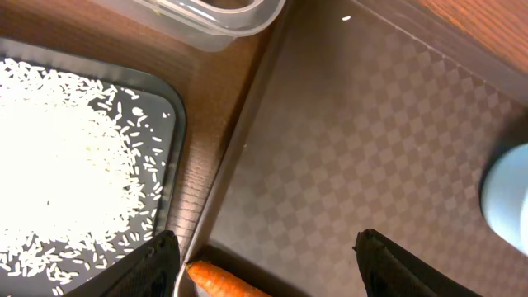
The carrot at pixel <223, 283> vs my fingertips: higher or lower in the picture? Lower.
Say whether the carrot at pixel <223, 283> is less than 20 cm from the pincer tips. Yes.
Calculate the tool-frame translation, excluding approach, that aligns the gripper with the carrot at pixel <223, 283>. Left by 2.9 cm; down by 9.5 cm.
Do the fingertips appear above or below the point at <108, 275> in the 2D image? Above.
